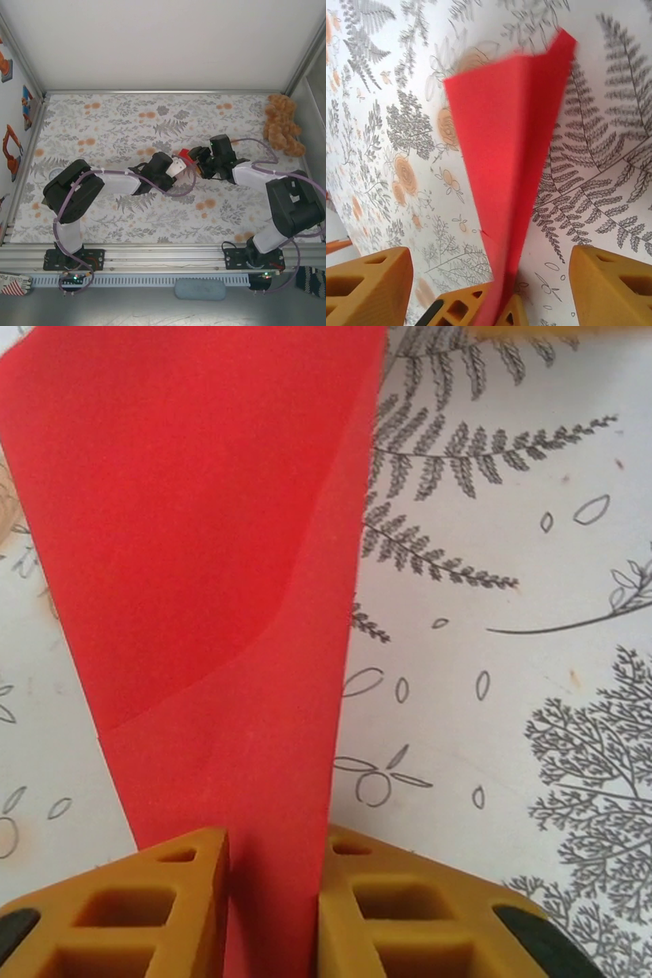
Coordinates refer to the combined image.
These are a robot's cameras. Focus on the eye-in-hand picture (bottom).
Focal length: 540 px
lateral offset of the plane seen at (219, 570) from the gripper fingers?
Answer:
0.010 m left.
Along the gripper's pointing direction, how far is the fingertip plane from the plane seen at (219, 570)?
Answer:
The plane seen at (219, 570): 0.039 m.
